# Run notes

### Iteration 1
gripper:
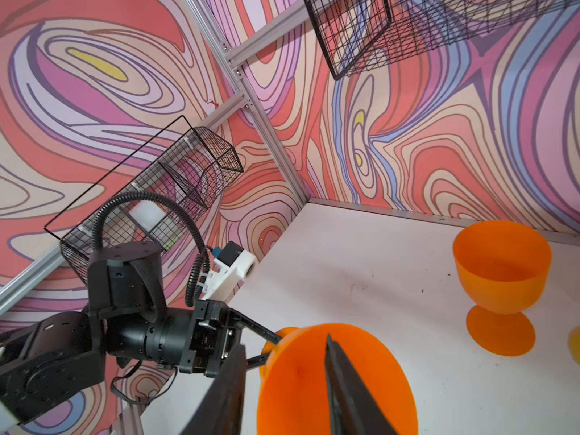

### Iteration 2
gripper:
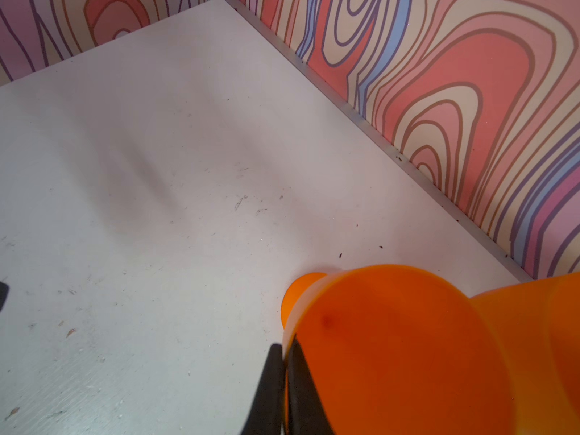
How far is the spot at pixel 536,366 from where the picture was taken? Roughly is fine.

Approximately 12 centimeters

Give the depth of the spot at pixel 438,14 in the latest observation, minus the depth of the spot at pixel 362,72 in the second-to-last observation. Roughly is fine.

-21 centimeters

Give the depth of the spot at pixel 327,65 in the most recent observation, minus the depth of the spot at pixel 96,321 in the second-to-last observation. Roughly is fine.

16 centimeters

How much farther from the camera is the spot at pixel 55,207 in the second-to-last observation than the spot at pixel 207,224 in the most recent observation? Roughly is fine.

19 centimeters

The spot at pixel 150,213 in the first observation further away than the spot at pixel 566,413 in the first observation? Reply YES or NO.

YES

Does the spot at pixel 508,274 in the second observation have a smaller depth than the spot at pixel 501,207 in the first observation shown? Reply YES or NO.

YES

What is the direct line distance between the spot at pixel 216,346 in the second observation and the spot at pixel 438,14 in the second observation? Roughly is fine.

Approximately 40 centimeters

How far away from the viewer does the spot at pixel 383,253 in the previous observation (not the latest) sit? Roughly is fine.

Approximately 56 centimeters

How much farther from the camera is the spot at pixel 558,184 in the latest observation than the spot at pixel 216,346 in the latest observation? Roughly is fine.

Approximately 4 centimeters

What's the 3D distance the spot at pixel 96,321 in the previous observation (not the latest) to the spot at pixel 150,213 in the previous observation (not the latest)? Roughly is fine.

Approximately 26 centimeters

